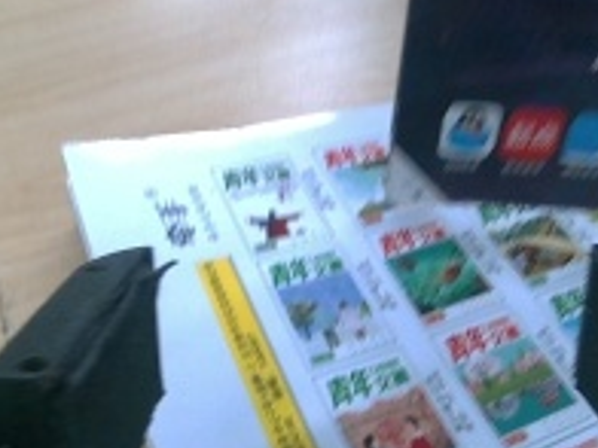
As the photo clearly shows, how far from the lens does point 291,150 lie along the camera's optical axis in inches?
8.21

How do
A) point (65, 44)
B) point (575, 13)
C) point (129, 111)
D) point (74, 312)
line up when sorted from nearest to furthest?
point (74, 312) < point (575, 13) < point (129, 111) < point (65, 44)

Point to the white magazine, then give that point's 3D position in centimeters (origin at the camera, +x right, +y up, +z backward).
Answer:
(385, 391), at (2.1, -4.0, -15.7)

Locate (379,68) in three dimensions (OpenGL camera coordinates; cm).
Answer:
(3.3, 6.3, -27.4)

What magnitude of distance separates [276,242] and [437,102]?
0.185 ft

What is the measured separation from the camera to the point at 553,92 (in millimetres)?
164

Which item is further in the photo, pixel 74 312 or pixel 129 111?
pixel 129 111

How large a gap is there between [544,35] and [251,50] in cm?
14.7

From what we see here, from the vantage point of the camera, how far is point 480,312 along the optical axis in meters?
0.174

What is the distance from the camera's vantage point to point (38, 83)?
0.255 m

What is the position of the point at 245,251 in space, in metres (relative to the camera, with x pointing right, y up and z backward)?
(-0.014, -0.008, -0.179)

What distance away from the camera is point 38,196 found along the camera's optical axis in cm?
21.5

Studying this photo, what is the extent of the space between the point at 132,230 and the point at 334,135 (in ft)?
0.243

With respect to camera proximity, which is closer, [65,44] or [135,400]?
[135,400]

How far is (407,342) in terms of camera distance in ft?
0.546

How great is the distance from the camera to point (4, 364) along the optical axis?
7.0 centimetres

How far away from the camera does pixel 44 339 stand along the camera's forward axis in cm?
7.5

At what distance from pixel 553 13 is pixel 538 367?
0.085 metres
